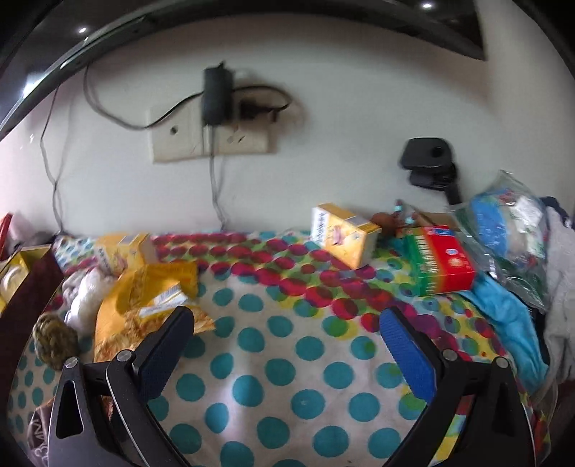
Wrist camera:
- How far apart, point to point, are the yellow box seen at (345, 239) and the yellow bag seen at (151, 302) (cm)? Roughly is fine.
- 21 cm
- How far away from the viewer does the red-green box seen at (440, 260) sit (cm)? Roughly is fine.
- 21 cm
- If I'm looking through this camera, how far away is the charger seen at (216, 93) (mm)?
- 185 mm
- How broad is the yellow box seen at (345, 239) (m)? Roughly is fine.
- 0.06 m
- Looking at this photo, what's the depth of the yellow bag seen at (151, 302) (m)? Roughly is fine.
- 0.15 m
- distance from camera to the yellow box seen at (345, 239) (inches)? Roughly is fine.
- 10 in
